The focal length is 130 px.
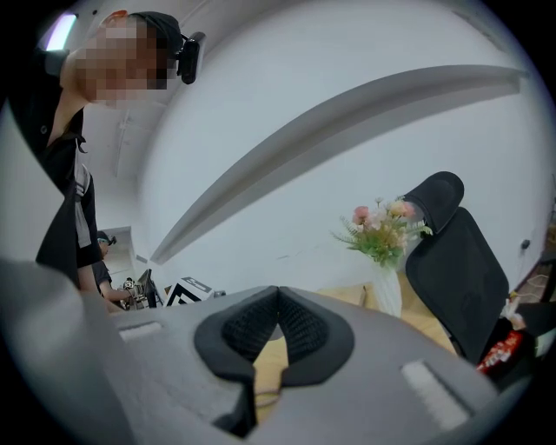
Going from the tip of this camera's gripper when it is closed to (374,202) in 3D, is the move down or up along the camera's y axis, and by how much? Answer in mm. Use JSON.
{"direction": "up", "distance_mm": 135}

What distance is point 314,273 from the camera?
638mm

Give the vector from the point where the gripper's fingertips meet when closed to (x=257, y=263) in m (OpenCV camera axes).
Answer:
(-0.125, 0.215, 0.698)

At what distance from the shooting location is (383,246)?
0.805ft

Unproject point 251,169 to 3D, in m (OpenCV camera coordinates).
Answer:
(-0.153, -0.300, 0.711)

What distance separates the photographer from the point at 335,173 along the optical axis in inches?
22.00

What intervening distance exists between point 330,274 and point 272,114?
79.9 centimetres

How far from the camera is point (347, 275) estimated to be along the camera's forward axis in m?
0.564

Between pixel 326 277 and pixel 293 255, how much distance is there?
0.207m

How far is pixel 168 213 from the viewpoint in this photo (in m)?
1.055

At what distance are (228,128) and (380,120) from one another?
0.788 meters

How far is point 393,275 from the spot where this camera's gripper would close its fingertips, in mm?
349

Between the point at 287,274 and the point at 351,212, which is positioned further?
the point at 287,274

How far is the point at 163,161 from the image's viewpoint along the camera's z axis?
1.096 m

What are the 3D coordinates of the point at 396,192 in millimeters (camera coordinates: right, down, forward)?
(511, -126, 448)

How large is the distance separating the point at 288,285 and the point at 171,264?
74.69 inches

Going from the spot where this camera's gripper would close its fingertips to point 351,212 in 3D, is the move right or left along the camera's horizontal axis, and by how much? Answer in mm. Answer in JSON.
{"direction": "right", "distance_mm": 334}

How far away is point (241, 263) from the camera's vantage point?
0.875 m

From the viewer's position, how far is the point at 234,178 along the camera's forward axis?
2.413 feet

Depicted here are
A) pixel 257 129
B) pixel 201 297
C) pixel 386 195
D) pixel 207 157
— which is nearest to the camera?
pixel 201 297

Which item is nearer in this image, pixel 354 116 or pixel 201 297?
pixel 201 297

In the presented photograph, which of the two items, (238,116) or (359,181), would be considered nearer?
(359,181)

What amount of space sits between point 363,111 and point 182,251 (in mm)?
1999

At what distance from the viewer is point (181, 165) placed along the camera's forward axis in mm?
875

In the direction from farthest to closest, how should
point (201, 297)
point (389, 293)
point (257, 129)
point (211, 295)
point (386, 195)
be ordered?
point (257, 129), point (386, 195), point (389, 293), point (211, 295), point (201, 297)

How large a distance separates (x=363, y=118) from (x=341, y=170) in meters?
0.299

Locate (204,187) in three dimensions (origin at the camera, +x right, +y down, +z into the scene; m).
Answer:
(-0.449, -0.209, 0.725)
